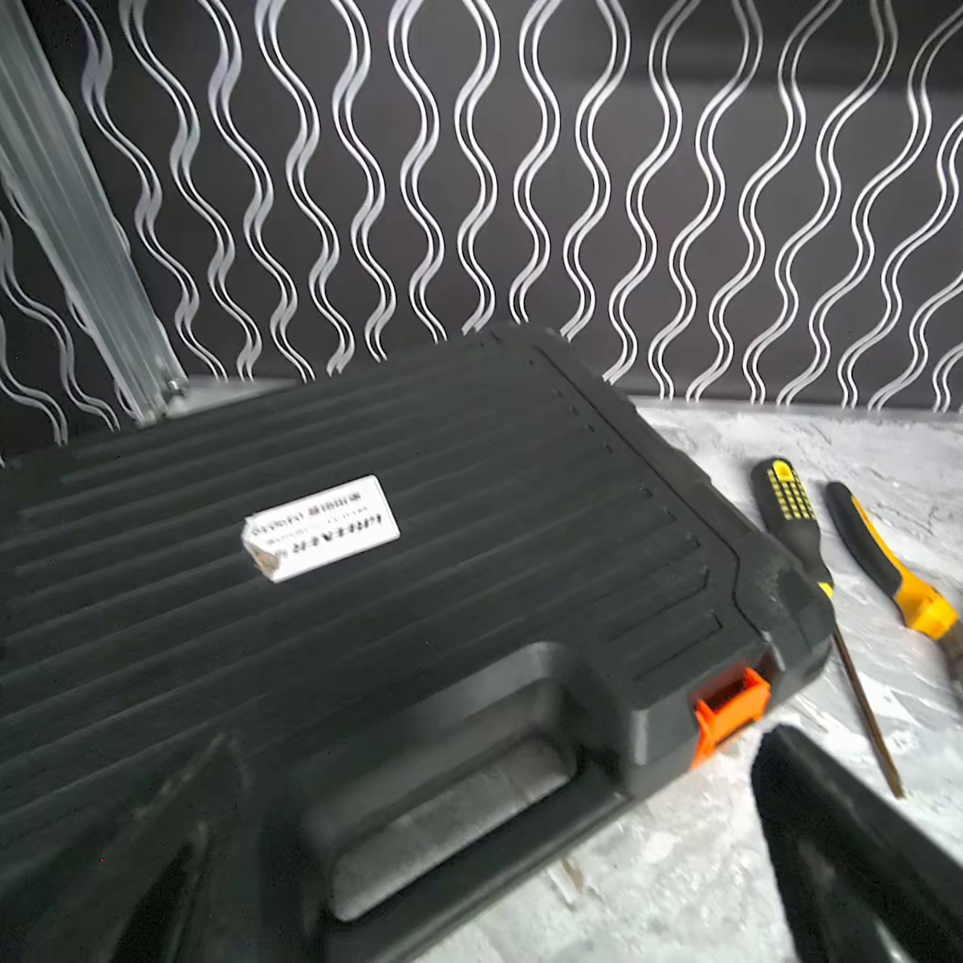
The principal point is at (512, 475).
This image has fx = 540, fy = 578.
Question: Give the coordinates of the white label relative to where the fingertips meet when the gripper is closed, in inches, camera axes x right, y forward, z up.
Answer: -3.4, 6.1, 0.8

